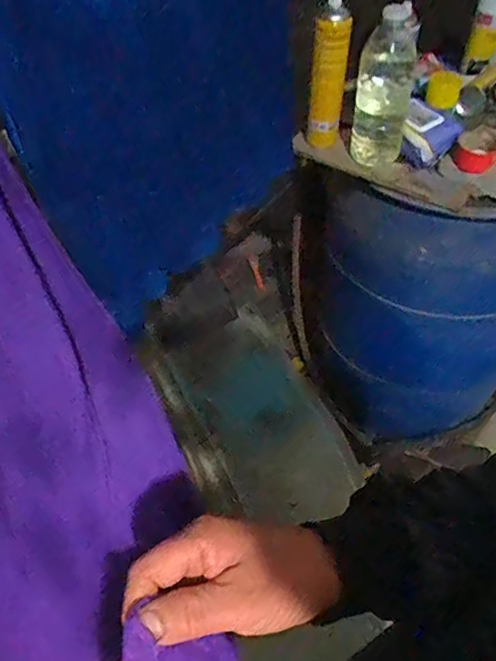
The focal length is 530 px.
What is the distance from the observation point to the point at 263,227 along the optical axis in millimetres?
2102

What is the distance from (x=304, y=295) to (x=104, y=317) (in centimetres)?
129.9

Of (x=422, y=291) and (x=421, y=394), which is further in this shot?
(x=421, y=394)

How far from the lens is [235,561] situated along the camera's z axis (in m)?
0.304

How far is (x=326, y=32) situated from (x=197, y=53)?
0.753 feet

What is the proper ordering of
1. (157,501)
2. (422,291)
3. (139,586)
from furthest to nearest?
(422,291)
(157,501)
(139,586)

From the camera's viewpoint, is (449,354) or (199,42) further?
(449,354)

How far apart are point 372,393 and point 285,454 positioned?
15.00 inches

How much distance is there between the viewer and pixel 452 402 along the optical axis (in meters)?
1.542

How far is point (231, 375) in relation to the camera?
1517mm

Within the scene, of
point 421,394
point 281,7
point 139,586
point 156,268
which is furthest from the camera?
point 421,394

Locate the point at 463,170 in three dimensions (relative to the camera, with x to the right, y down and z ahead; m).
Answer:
(0.403, -0.297, 1.008)

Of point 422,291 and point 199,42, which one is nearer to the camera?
point 199,42

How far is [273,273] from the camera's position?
224.2cm

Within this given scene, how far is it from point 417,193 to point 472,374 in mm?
631

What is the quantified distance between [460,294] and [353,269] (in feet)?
0.907

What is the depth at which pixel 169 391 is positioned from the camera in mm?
1490

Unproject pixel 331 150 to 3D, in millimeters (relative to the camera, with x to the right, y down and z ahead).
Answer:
(170, -364, 1104)

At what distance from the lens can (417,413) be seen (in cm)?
161.8

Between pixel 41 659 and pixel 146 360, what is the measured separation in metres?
0.930

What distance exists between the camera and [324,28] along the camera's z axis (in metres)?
0.958

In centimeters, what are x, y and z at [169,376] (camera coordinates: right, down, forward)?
(-22.3, 13.2, 150.9)

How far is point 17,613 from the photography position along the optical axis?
1.998 feet
